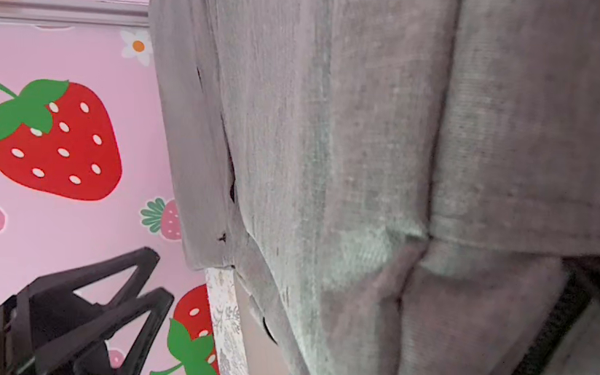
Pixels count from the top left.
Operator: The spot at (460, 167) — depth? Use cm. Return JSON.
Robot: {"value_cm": 7.4}
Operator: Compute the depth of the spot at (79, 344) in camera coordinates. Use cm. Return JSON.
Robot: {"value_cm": 32.6}
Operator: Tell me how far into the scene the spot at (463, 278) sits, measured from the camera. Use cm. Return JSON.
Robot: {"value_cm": 7.4}
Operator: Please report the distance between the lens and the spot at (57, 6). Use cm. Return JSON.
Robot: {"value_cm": 82.8}
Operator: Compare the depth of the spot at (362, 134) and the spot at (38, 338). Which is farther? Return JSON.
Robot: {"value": "spot at (38, 338)"}
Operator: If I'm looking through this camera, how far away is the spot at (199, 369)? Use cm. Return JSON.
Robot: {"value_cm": 86.7}
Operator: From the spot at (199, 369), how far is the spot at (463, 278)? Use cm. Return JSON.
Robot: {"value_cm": 86.0}
